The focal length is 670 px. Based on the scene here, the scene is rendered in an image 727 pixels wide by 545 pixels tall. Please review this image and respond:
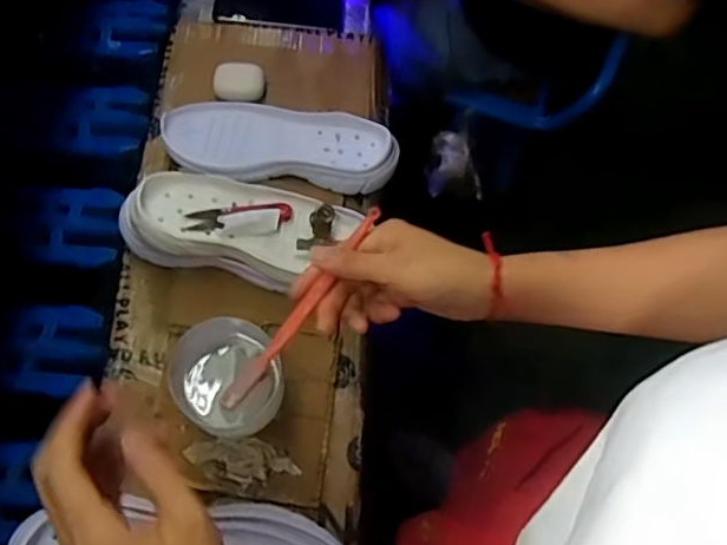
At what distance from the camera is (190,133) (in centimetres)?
69.7

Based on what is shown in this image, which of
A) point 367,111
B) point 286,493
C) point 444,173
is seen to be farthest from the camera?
point 444,173

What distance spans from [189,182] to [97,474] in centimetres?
34.0

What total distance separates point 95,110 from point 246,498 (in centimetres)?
48.6

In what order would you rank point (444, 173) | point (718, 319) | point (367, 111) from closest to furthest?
point (718, 319)
point (367, 111)
point (444, 173)

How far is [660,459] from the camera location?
265mm

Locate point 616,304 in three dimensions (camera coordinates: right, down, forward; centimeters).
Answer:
(15.9, 2.0, 43.3)

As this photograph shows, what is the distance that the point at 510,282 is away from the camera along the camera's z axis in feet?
1.440

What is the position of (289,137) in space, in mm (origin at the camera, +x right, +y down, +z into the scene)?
(-81, -147, 715)

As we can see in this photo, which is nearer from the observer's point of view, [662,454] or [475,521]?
[662,454]

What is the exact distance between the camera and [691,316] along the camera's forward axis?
1.395 ft

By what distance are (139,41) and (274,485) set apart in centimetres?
56.8

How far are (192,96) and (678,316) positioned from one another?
0.558 metres

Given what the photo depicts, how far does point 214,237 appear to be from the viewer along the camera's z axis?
0.614 metres

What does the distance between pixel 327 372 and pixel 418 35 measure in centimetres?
56.4

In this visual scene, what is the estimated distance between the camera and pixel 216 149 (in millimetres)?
696

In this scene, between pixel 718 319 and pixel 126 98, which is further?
pixel 126 98

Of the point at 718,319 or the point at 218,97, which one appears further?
the point at 218,97

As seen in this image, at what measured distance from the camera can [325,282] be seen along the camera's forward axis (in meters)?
0.477

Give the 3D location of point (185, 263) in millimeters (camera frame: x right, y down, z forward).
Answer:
(-174, -9, 645)

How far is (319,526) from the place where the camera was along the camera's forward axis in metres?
0.591

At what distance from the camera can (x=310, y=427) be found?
0.624 meters

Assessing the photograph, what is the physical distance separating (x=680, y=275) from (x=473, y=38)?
70.8 cm
